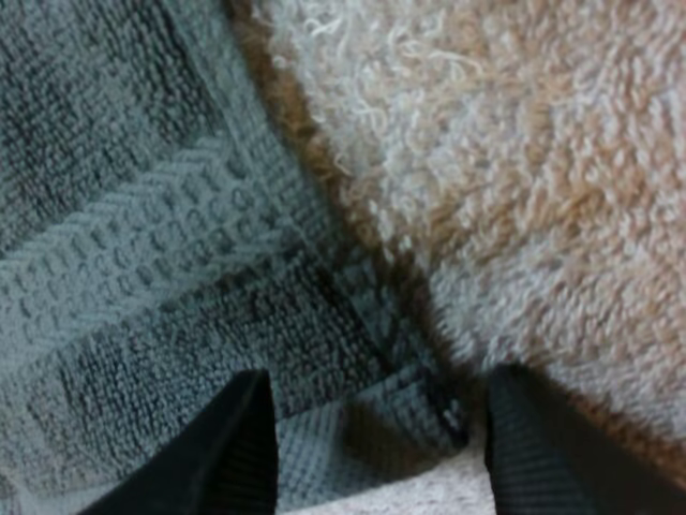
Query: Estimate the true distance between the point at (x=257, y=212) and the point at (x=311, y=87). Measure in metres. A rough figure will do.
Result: 0.02
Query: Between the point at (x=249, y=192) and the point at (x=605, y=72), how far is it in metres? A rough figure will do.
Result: 0.06
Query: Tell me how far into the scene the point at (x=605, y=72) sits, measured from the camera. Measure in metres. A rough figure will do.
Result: 0.09
